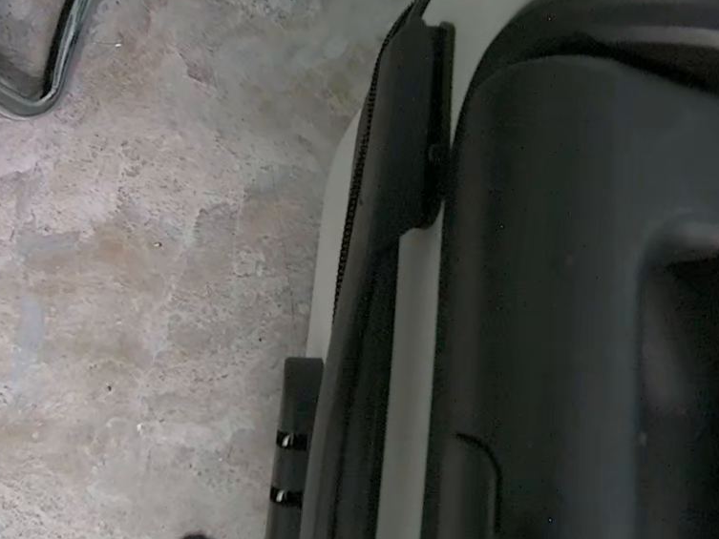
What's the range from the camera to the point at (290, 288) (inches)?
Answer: 11 inches
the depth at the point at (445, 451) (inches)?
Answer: 4 inches
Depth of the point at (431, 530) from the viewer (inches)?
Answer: 4 inches
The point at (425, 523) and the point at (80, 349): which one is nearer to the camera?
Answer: The point at (425, 523)
